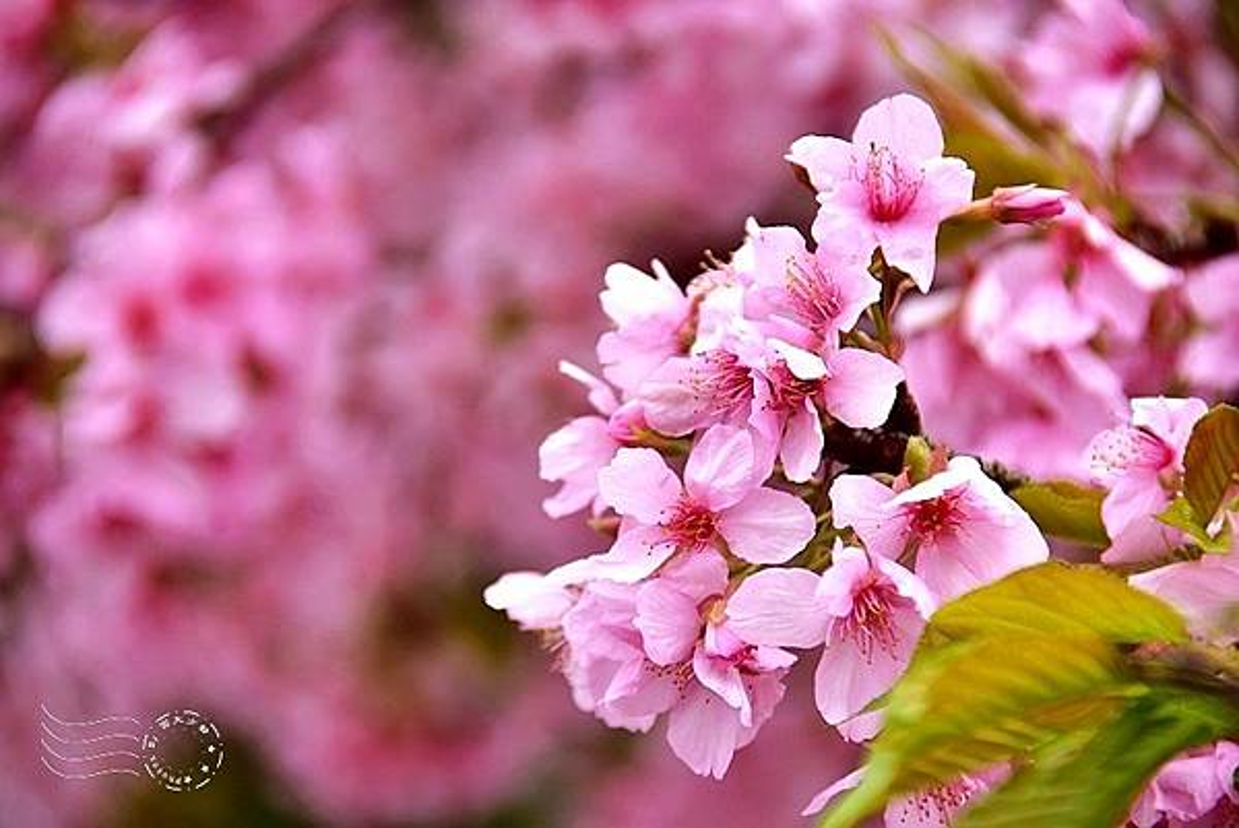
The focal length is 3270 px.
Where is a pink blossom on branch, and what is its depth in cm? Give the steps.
Location: (699, 508)
Opposite edges: (616, 511), (808, 506)
Span in pixels = √((808 − 616)² + (511 − 506)²) = 192 px
True span ≈ 3.5 cm
Depth = focal length × true span / span in pixels = 3270 × 3.5 / 192 = 59.6 cm
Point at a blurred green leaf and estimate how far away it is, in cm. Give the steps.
Location: (1058, 610)
Opposite edges: (934, 614), (1173, 610)
Span in pixels = √((1173 − 934)² + (614 − 610)²) = 239 px
True span ≈ 3.9 cm
Depth = focal length × true span / span in pixels = 3270 × 3.9 / 239 = 53.4 cm
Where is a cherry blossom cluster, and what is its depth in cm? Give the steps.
Location: (767, 467)
Opposite edges: (668, 740), (909, 96)
Span in pixels = √((909 − 668)² + (740 − 96)²) = 688 px
True span ≈ 12.4 cm
Depth = focal length × true span / span in pixels = 3270 × 12.4 / 688 = 58.9 cm
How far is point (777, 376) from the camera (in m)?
0.58
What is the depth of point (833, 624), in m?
0.57
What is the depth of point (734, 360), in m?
0.59
